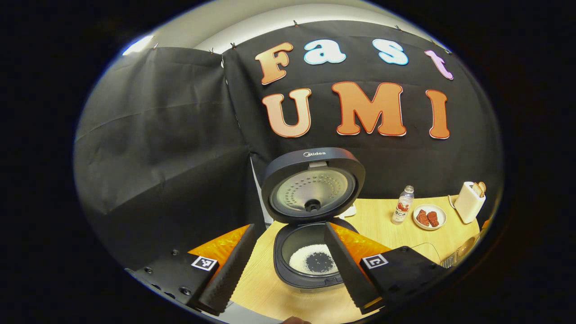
[request] Work out how far the rice cooker at (310, 252) is from the camera's viewpoint. I need it in inches.
[reply] around 14.6 inches
[request] Which lies at a shorter distance from the camera: the counter at (382, 225) or the point at (301, 111)?
[reply] the counter at (382, 225)
[request] Between the counter at (382, 225) and the point at (301, 111), what's the distance, in inches?
[reply] around 31.8 inches
[request] I need the actual distance from the bottle at (402, 205) to the rice cooker at (310, 252), not the on-screen one. I need it in inches.
[reply] around 15.6 inches
[request] checking depth order, the point at (378, 200) or the bottle at (402, 205) nearer the camera?
[reply] the bottle at (402, 205)
[request] Between the point at (245, 189) and the point at (191, 91), what's closest to the camera?
[reply] the point at (191, 91)
[request] What's the depth of the point at (276, 113) in this frame, in inches?
[reply] around 36.1 inches
[request] In the actual world, the point at (191, 91) is how far from the point at (276, 113), in inches?
[reply] around 24.3 inches
